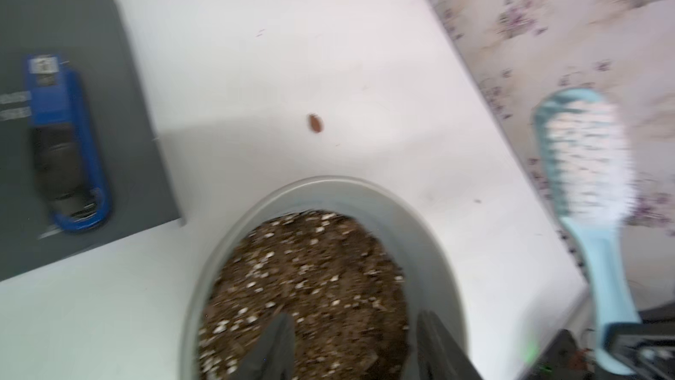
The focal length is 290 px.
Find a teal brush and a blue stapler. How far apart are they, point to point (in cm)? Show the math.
Teal brush: pixel (581, 136), depth: about 14.9 cm
Blue stapler: pixel (70, 181), depth: about 21.3 cm
Difference in the image plane: about 33.0 cm
Depth difference = 21.3 - 14.9 = 6.4 cm
Total distance = sqrt(difference in the image plane^2 + depth difference^2) = sqrt(33.0^2 + 6.4^2) = 33.6 cm
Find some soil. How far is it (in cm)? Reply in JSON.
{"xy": [309, 267], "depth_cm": 25.5}
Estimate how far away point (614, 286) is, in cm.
16.2
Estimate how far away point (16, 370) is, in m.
0.231
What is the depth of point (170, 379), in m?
0.269
